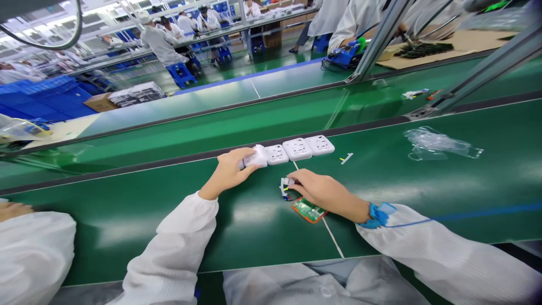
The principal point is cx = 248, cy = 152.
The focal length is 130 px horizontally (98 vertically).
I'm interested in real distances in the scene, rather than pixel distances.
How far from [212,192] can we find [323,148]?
0.327m

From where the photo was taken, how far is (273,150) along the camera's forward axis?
15.87 inches

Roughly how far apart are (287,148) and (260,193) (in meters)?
0.194

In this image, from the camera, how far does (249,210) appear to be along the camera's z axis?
378 millimetres

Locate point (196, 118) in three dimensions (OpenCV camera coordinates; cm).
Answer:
(-23.8, -20.8, 61.1)

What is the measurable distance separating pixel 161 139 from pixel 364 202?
0.782 meters

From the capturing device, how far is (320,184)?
252 mm

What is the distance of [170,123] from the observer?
0.616 metres

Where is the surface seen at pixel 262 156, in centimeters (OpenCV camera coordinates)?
(3.5, 1.2, 32.2)

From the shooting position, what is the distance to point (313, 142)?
38.7cm

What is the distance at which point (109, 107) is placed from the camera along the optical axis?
7.764ft

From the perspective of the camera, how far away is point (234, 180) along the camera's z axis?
27.8cm

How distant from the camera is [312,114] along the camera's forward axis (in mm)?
745

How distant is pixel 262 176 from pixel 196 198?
0.194 meters

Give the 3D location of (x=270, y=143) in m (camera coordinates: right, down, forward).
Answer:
(0.071, -0.042, 0.430)

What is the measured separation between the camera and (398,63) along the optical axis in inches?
23.89
